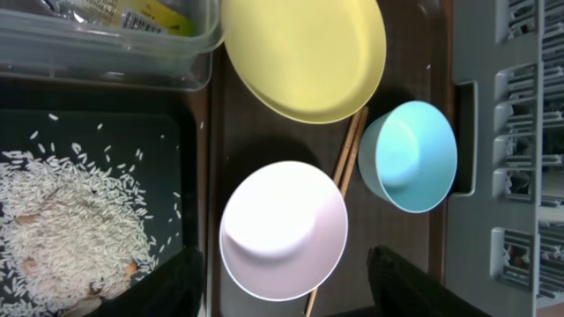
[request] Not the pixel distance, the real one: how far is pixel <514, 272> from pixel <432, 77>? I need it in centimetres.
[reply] About 25.4 centimetres.
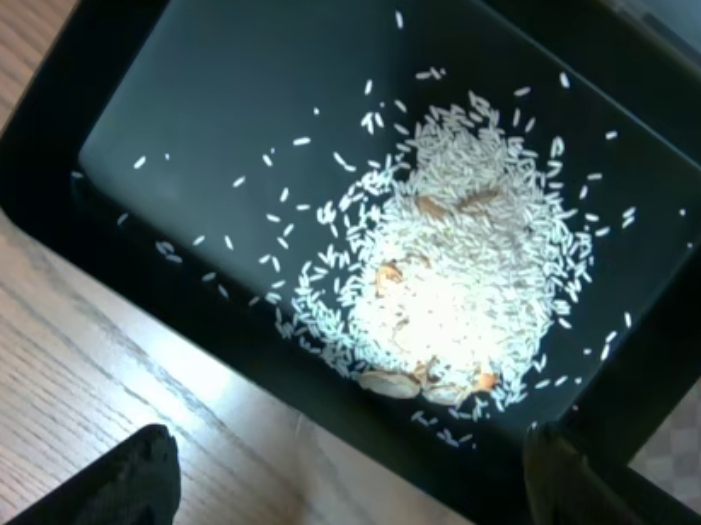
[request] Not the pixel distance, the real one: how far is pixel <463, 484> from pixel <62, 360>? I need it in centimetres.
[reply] About 19.3 centimetres.
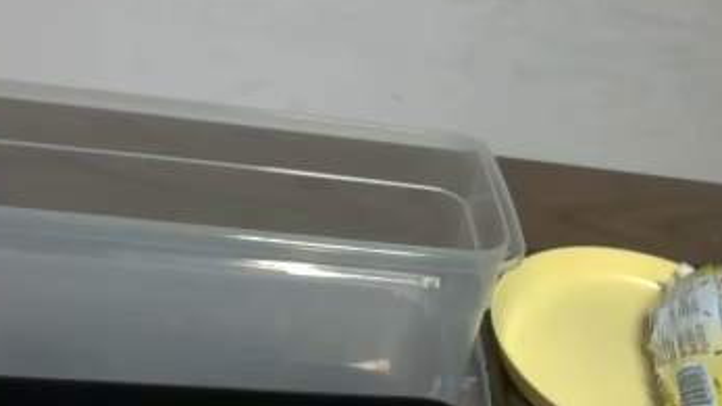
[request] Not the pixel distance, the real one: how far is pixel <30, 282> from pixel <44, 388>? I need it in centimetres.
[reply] About 4.3 centimetres.
